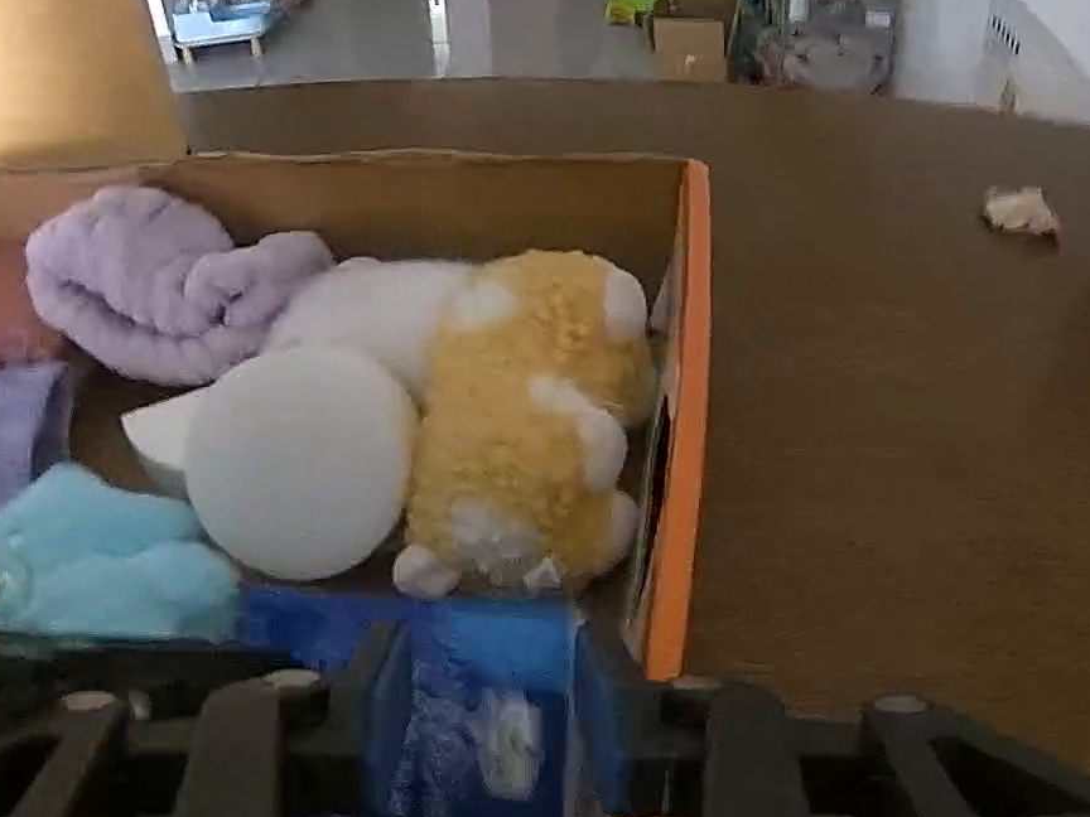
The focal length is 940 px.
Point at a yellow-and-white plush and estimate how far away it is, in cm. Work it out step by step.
Pixel: (538, 354)
Endpoints: (424, 412), (626, 445)
Span in pixels = √((626 - 424)² + (445 - 412)²) = 205 px
Actual span ≈ 5.0 cm
Depth = focal length × actual span / span in pixels = 940 × 5.0 / 205 = 22.9 cm
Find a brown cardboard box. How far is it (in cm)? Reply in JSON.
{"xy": [691, 24], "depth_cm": 183.3}
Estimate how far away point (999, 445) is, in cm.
27.2
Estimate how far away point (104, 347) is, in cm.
28.6
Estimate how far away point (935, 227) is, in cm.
36.5
